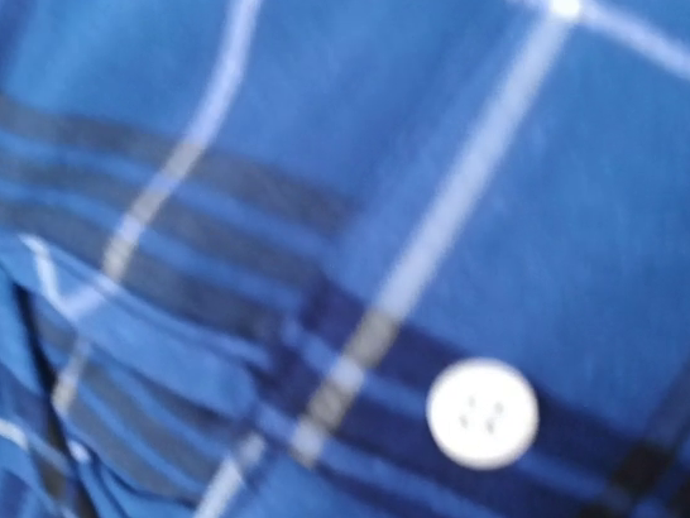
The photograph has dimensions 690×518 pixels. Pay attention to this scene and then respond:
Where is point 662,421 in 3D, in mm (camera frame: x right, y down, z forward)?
(50, 25, 94)

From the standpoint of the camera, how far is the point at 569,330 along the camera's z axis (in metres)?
0.096

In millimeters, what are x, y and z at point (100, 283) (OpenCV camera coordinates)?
(-46, 5, 117)

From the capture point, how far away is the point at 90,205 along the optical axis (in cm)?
11.5

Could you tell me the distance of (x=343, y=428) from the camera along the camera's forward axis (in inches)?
4.22

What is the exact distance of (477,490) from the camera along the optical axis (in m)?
0.103

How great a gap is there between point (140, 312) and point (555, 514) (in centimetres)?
8.2

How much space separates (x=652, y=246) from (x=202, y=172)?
0.243 ft

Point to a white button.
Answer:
[482, 412]

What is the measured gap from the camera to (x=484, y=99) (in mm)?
96

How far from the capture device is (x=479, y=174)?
0.321ft

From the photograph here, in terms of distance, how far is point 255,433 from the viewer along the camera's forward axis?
0.113m

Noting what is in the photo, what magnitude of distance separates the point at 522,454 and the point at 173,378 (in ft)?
0.205

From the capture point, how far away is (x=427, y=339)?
10.2cm

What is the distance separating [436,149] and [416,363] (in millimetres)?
34
